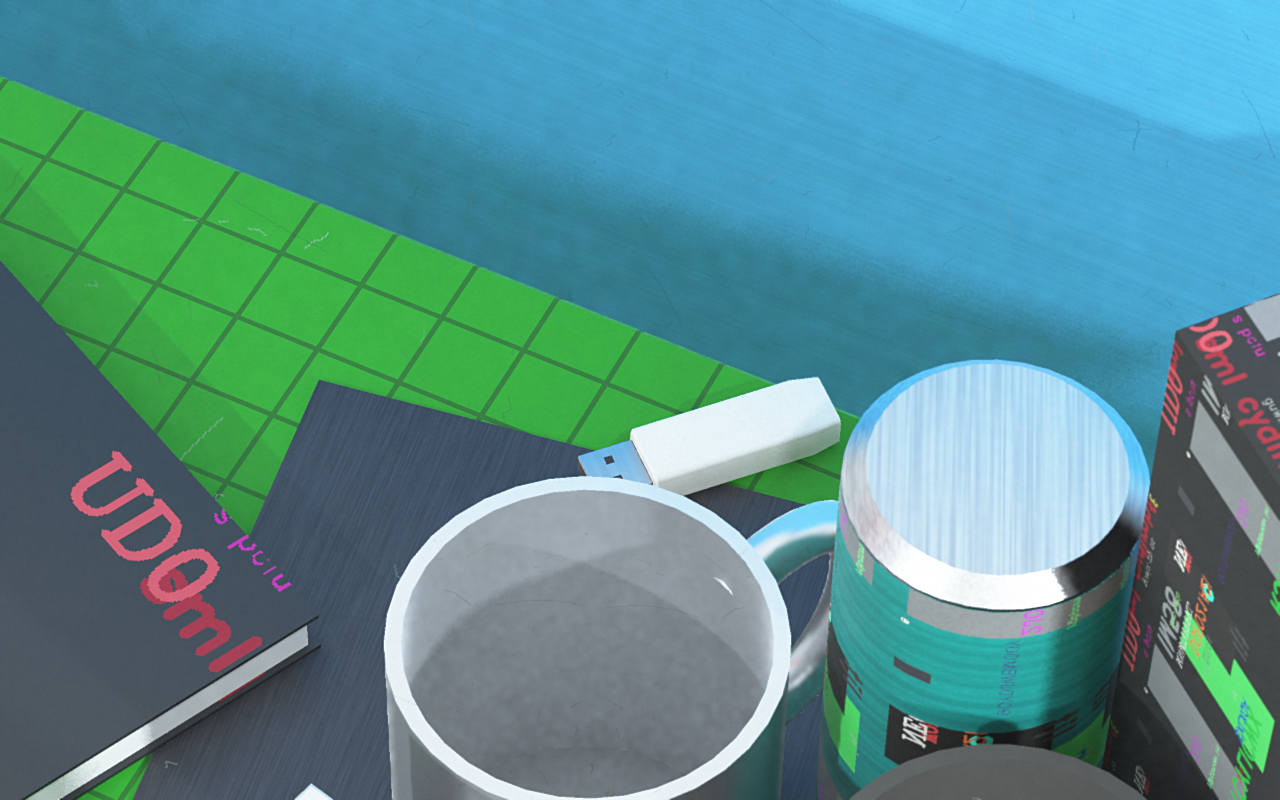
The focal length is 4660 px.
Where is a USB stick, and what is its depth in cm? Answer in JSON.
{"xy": [723, 439], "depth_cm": 95.3}
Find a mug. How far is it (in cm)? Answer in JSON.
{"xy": [601, 648], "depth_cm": 88.6}
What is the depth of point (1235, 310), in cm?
74.4
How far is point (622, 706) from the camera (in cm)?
90.0
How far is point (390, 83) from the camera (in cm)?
127.6
